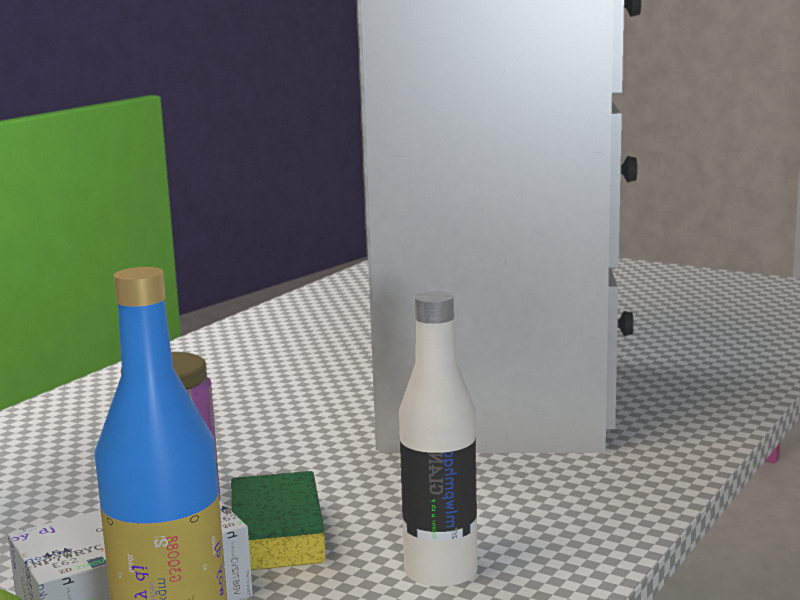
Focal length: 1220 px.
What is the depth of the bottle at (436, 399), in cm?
97.5
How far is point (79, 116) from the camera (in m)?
2.818
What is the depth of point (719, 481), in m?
1.139
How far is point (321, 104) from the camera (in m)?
5.189
